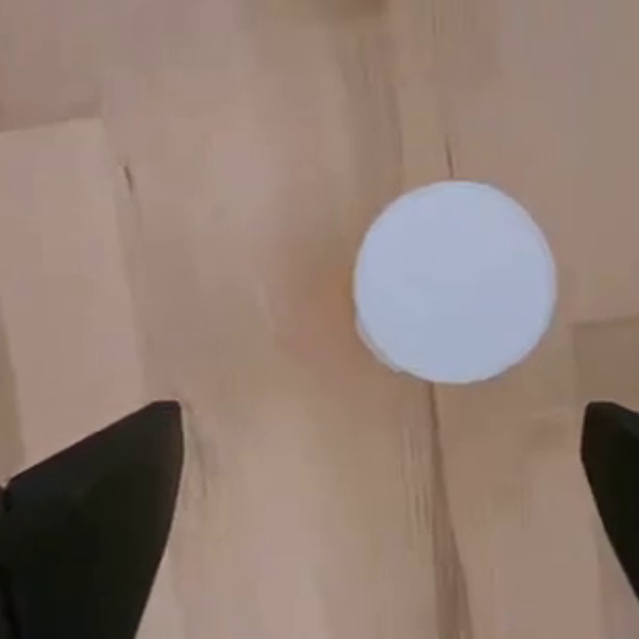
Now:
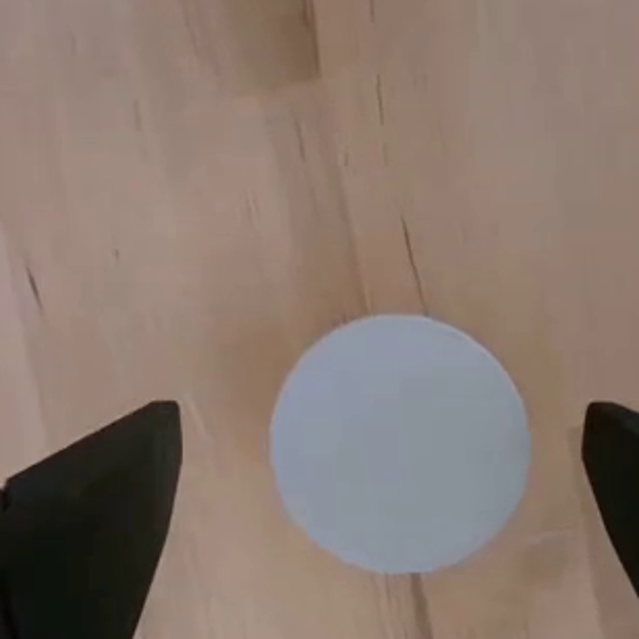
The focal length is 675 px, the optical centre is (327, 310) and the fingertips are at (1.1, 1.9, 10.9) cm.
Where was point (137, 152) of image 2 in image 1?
[226, 63]
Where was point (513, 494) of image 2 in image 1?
[527, 344]
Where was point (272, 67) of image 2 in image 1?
out of view
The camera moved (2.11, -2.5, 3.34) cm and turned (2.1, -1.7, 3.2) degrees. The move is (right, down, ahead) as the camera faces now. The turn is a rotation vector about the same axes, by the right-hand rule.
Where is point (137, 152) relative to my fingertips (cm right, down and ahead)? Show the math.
In image 1: (226, 63)
Lens distortion: small
Corrected for the turn = (226, 63) rotated by (-2.1, 1.7, -3.2) degrees = (235, 97)
Parallax in x = 235 - 137 = 98 px
Pixels from centre = 235 - 327 = -92 px
Depth = (focal length * move right - pixels from centre * move ahead) / parallax = (675 * 2.11 - (-92) * 3.34) / 98 = (1424.25 - (-307.28)) / 98 = 1731.53 / 98 = 17.7 cm
Right of the camera = (x - centre x) * depth / focal length = (137 - 327) * 17.7 / 675 = -5.0 cm
Down from the camera = (y - centre y) * depth / focal length = (152 - 310) * 17.7 / 675 = -4.1 cm
Offset = (right, down, depth) - fingertips = (-5.0, -4.1, 17.7) - (1.1, 1.9, 10.9) = (-6.1, -6.0, 6.8) cm
Would closing now pinch that exact spot? no
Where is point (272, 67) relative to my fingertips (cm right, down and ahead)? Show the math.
In image 1: out of view, so can't triangulate
Depth by eye ≈ 18.0 cm
Right of the camera = (x - centre x) * depth / focal length = (272 - 327) * 18.0 / 675 = -1.5 cm
Down from the camera = (y - centre y) * depth / focal length = (67 - 310) * 18.0 / 675 = -6.5 cm
Offset = (right, down, depth) - fingertips = (-1.5, -6.5, 18.0) - (1.1, 1.9, 10.9) = (-2.6, -8.4, 7.1) cm
Would closing now pinch that exact spot? no
